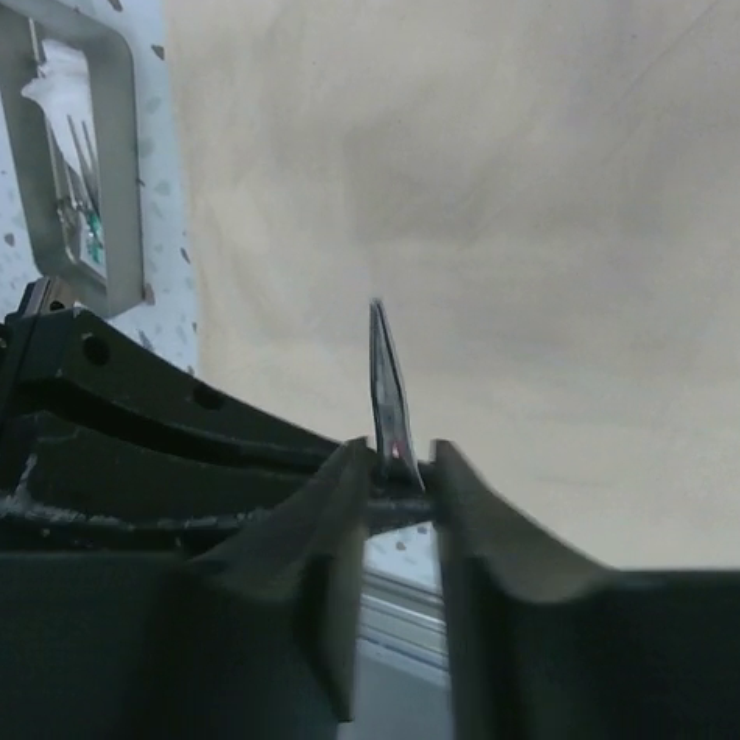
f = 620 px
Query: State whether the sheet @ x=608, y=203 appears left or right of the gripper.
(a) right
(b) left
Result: (a)
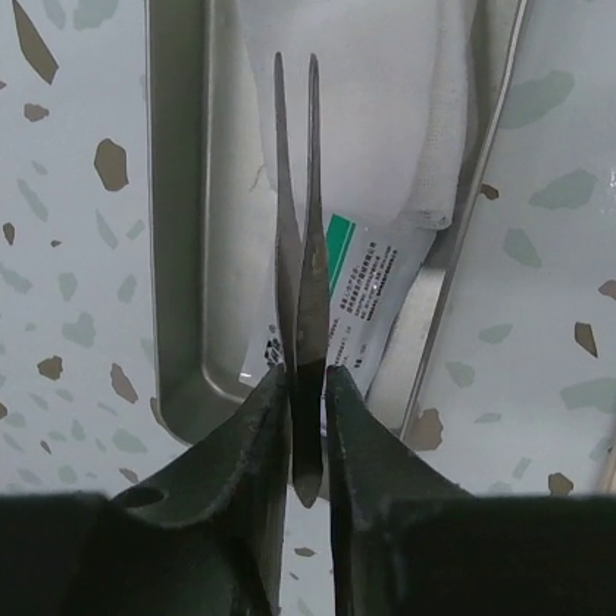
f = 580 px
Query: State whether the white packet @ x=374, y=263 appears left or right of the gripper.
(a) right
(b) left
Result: (a)
